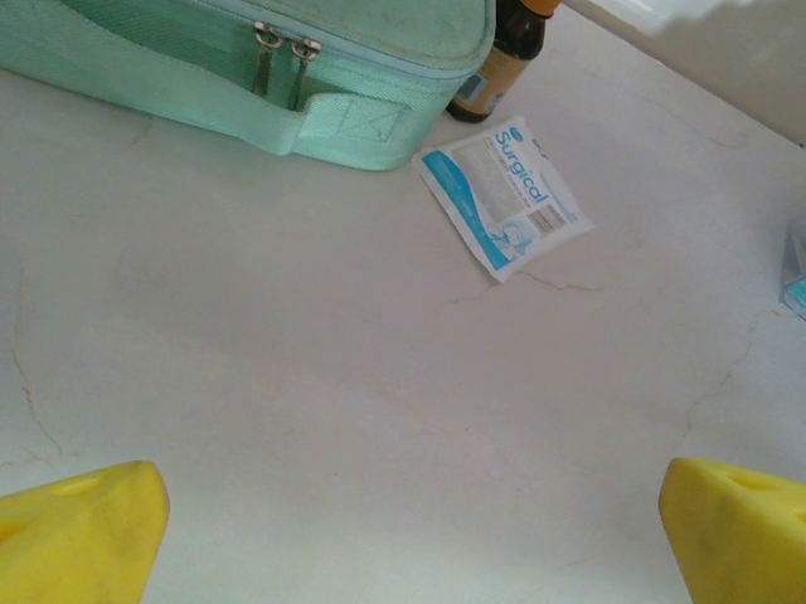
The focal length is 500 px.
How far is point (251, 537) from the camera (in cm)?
20.8
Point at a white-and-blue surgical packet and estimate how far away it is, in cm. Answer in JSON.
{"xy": [504, 196], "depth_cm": 32.5}
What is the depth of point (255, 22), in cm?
19.6
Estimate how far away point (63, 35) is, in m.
0.205
